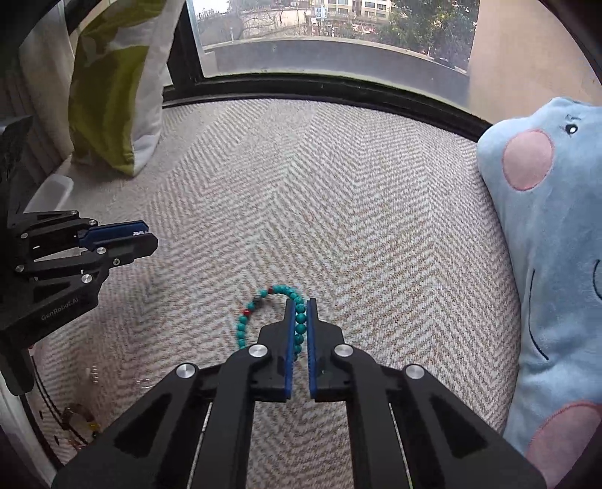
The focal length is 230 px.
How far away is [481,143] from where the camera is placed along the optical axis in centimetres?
20.3

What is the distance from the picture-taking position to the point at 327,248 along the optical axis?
186 millimetres

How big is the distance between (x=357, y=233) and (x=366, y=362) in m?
0.137

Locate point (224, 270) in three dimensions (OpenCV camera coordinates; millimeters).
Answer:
(-60, 16, 180)

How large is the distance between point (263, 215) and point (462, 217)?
8.04 inches

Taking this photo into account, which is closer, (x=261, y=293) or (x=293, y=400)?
(x=293, y=400)

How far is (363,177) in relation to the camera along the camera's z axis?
0.739ft

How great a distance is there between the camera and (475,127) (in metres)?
0.269

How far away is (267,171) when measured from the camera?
23.5cm

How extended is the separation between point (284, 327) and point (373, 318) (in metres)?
0.089

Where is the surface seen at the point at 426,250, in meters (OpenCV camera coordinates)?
(0.113, 0.000, 0.180)

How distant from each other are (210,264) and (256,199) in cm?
7.7

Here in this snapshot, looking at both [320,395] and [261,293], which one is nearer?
[320,395]

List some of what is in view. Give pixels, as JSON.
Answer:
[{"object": "light blue plush cushion", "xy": [553, 263]}, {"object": "turquoise bead bracelet", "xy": [256, 303]}]

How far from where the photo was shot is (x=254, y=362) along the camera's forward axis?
0.071 m

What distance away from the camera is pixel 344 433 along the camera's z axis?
0.380ft

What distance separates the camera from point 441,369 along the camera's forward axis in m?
0.131

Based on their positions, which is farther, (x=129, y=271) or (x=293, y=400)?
(x=129, y=271)
